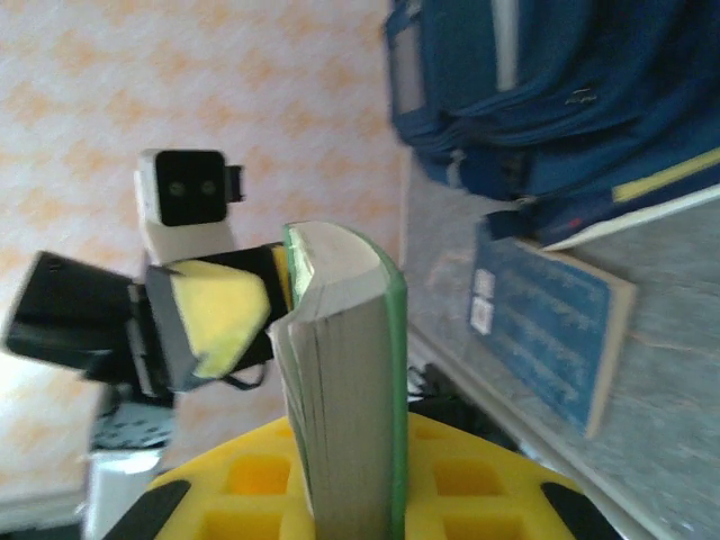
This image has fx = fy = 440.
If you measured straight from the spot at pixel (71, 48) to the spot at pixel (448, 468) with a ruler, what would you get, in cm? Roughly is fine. Approx. 75 centimeters
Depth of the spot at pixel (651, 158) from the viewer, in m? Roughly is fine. Approx. 0.23 meters
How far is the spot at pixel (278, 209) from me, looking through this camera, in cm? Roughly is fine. Approx. 73 centimeters
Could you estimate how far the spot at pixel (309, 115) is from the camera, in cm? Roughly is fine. Approx. 71 centimeters
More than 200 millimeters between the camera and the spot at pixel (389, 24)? Yes
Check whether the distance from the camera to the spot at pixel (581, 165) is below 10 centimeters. No
